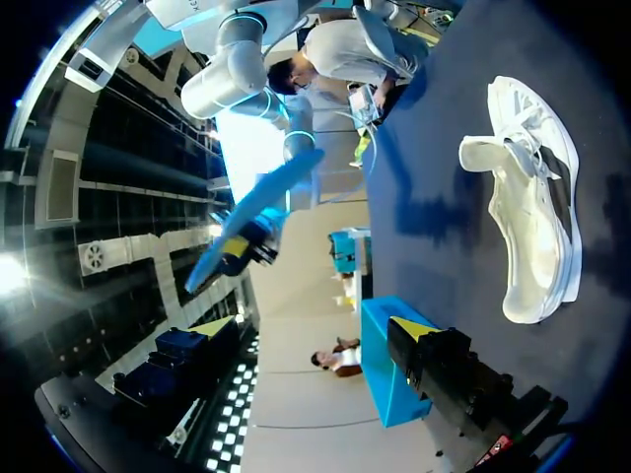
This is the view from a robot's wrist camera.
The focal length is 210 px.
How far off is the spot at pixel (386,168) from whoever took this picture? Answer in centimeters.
Approximately 69.7 centimeters.

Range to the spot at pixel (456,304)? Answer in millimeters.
I'd say 356 millimeters.

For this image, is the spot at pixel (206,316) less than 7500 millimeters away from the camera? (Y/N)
Y

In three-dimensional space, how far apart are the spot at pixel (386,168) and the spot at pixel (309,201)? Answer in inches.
Approximately 15.0 inches.

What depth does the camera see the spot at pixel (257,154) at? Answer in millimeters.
Estimated at 1792 millimeters.

